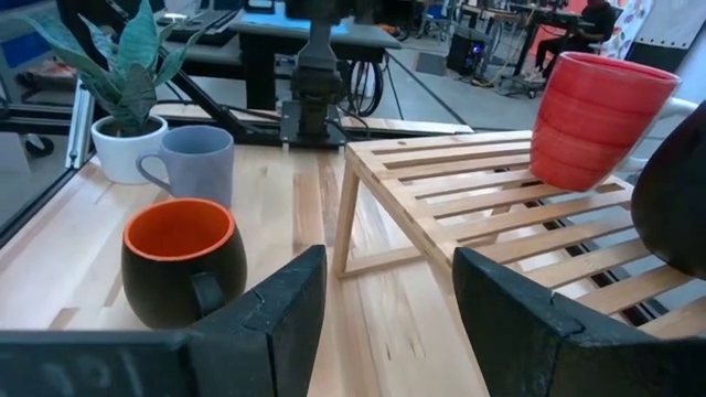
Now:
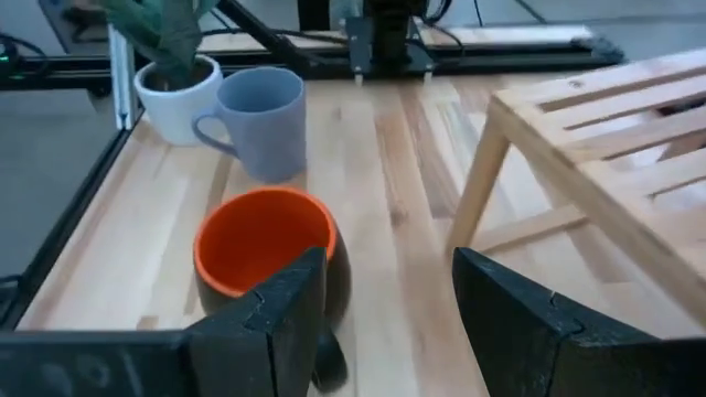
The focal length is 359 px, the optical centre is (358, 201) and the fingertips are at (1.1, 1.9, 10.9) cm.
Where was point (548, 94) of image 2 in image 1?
[381, 146]
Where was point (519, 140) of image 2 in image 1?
[360, 173]
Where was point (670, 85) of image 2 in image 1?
[462, 148]
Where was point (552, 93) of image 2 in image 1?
[384, 146]
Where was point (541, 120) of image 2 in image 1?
[369, 158]
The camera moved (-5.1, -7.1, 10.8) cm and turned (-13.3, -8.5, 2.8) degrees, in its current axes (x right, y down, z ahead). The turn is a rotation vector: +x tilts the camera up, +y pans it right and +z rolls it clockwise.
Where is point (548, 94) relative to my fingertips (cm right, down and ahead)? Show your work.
In image 1: (381, 146)
Lens distortion: small
With the camera's turn undone = (381, 146) rotated by (13.3, 8.5, -2.8) degrees = (434, 51)
Parallax in x = 434 - 548 = -114 px
Pixels from centre = 434 - 358 = 76 px
Depth = (focal length * move right - pixels from centre * move ahead) / parallax = (359 * (-5.1) - 76 * 10.8) / (-114) = (-1830.9 - 820.8) / (-114) = -2651.7 / (-114) = 23.3 cm
Right of the camera = (x - centre x) * depth / focal length = (548 - 358) * 23.3 / 359 = 12.3 cm
Down from the camera = (y - centre y) * depth / focal length = (94 - 201) * 23.3 / 359 = -6.9 cm
From the fingertips = (right, down, depth) - fingertips = (12.3, -6.9, 23.3) - (1.1, 1.9, 10.9) = (11.2, -8.8, 12.4) cm
Would the fingertips close on that exact spot? no
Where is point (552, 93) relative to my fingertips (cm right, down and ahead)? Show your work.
In image 1: (384, 146)
Lens distortion: small
With the camera's turn undone = (384, 146) rotated by (13.3, 8.5, -2.8) degrees = (437, 51)
Parallax in x = 437 - 552 = -115 px
Pixels from centre = 437 - 358 = 79 px
Depth = (focal length * move right - pixels from centre * move ahead) / parallax = (359 * (-5.1) - 79 * 10.8) / (-115) = (-1830.9 - 853.2) / (-115) = -2684.1 / (-115) = 23.3 cm
Right of the camera = (x - centre x) * depth / focal length = (552 - 358) * 23.3 / 359 = 12.6 cm
Down from the camera = (y - centre y) * depth / focal length = (93 - 201) * 23.3 / 359 = -7.0 cm
From the fingertips = (right, down, depth) - fingertips = (12.6, -7.0, 23.3) - (1.1, 1.9, 10.9) = (11.5, -8.9, 12.4) cm
Would the fingertips close on that exact spot? no
